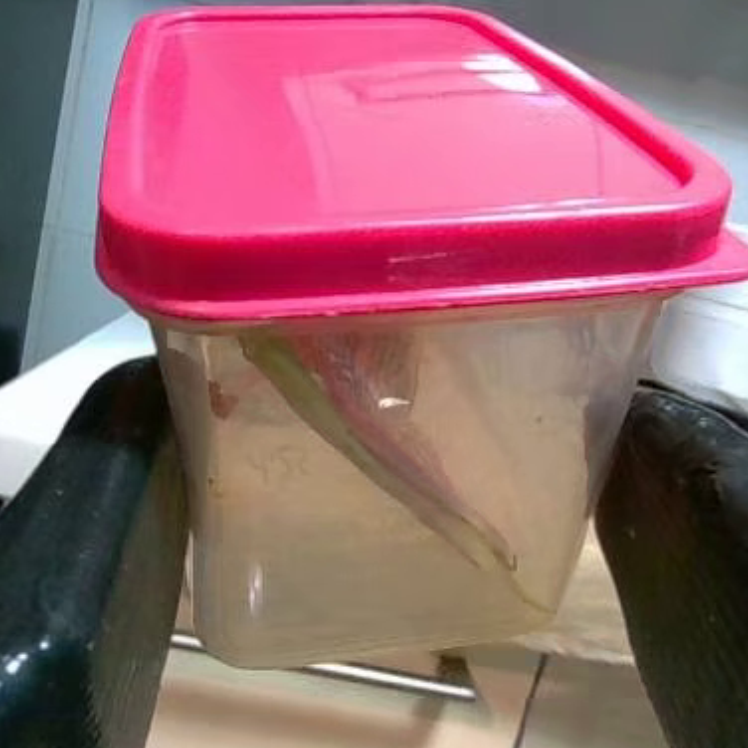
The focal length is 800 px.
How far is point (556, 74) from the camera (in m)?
0.11
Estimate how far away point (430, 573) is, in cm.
10.1
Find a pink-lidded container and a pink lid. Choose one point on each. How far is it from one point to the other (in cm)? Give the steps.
Pink-lidded container: at (398, 237), depth ≈ 6.6 cm
Pink lid: at (345, 148), depth ≈ 8.4 cm
Offset in the image plane ≈ 1.2 cm
Depth offset = 8.4 − 6.6 = 1.8 cm
Straight-line distance = √(offset in the image plane² + depth offset²) = √(1.2² + 1.8²) = 2.2 cm
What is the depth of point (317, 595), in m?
0.10
